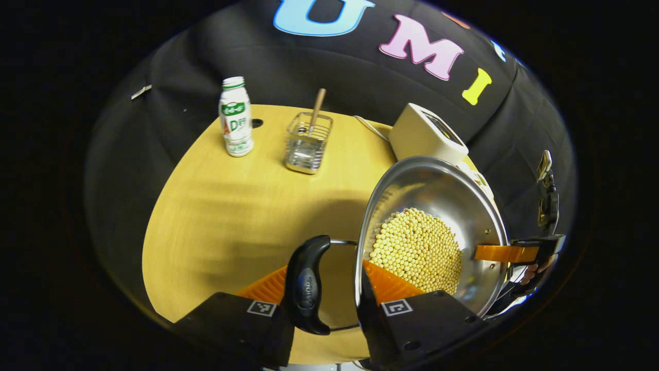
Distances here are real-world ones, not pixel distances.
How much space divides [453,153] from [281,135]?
0.427 m

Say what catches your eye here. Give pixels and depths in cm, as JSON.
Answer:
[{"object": "yellow wooden table", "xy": [231, 216], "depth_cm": 23.8}, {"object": "black handle", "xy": [307, 284], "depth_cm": 8.9}, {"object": "white bottle", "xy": [236, 117], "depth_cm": 23.9}]

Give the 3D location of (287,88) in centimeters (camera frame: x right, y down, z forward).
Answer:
(-17.2, -42.3, 49.7)

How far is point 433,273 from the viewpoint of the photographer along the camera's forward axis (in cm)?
16.7

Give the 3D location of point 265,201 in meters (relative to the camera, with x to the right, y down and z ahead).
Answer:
(-0.119, 0.024, 0.275)

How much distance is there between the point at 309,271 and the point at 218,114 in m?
0.724

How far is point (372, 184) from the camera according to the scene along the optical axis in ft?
1.239

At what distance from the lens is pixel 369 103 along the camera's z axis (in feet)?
1.958

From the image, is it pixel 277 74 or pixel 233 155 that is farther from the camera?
pixel 277 74

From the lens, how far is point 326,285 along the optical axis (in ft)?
0.685

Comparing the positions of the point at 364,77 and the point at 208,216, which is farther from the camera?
the point at 364,77

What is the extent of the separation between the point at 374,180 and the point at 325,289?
286mm

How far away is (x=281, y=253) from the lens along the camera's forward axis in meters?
0.227

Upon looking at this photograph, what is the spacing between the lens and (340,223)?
0.289m

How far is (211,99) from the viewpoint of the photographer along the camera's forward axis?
41.8 centimetres

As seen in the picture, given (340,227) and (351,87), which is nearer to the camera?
(340,227)

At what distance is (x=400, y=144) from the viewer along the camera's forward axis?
0.441m

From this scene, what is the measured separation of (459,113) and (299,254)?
3.346 ft
